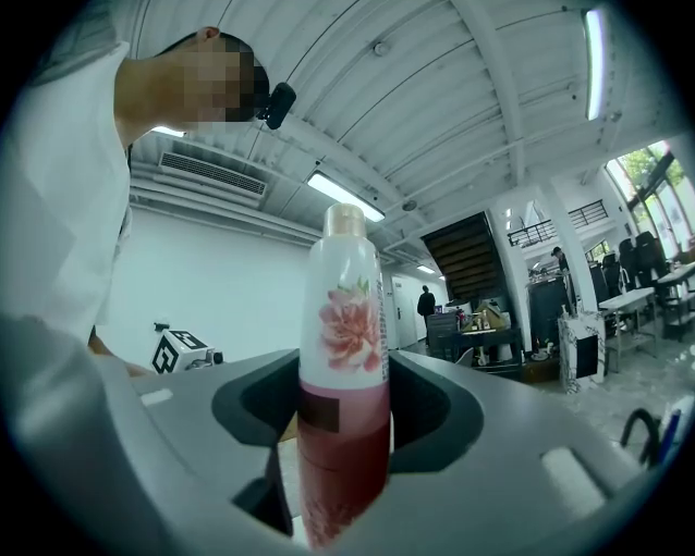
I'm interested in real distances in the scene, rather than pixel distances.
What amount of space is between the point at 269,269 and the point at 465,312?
3.701 metres

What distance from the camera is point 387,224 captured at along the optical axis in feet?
10.075

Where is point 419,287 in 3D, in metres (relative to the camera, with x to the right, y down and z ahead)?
(2.462, 0.341, 5.320)

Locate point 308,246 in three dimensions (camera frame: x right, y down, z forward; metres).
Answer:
(-0.717, -0.584, 2.968)

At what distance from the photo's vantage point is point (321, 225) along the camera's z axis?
9.799 ft

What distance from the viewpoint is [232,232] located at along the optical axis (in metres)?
2.109

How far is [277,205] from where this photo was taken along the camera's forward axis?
7.555 ft

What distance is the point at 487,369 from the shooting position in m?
1.597

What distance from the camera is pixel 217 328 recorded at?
1767 mm

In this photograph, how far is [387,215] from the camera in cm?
277.6

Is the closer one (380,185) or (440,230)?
(380,185)

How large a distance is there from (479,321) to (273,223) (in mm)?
3261

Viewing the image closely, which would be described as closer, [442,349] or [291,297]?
[442,349]

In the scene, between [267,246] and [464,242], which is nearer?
[267,246]

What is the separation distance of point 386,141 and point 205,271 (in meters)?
2.706

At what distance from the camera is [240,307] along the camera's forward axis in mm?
2020

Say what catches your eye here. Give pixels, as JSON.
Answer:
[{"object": "bottle", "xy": [344, 359]}]

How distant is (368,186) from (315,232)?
108.1 centimetres
